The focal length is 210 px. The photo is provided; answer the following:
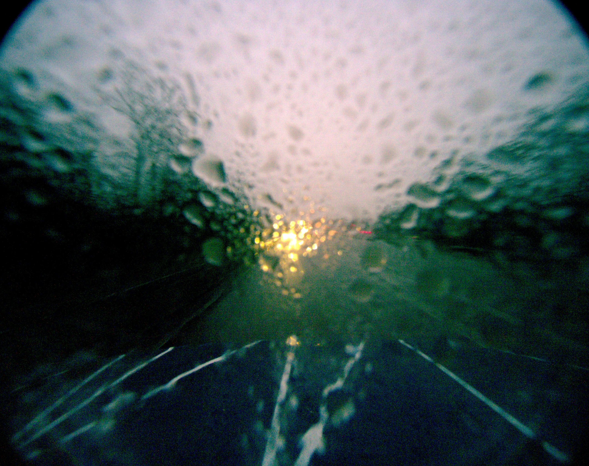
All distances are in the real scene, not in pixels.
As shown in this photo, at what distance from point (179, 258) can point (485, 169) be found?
6130 centimetres

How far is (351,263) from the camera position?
10294 millimetres

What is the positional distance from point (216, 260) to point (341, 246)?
12.4 m

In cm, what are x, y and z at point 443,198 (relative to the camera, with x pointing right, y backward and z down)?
(3312, -4623, -817)

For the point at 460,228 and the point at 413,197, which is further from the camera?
the point at 413,197

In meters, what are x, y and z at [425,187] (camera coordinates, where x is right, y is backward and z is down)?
(40.86, -64.92, -14.99)

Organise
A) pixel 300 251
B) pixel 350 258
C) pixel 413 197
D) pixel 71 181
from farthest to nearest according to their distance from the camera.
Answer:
pixel 413 197 → pixel 71 181 → pixel 300 251 → pixel 350 258

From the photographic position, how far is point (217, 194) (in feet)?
114

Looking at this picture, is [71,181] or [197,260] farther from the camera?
[71,181]

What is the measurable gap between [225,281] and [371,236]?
36.5m

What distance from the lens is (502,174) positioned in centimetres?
4450

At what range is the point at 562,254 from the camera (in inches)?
152

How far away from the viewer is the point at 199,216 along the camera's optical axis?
928 inches

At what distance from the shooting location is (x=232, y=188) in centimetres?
6203

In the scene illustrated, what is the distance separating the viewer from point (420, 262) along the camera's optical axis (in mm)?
10763

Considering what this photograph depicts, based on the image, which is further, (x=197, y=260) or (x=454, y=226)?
(x=454, y=226)

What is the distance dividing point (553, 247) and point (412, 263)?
243 inches

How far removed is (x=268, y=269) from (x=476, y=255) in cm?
1372

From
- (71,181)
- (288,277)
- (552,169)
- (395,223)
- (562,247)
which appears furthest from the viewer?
(395,223)

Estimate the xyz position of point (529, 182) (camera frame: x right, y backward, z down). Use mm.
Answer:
(38085, -33757, -8574)

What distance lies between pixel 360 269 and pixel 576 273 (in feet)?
18.7

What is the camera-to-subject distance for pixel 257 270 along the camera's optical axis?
365 inches

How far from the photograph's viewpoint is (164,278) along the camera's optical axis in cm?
845
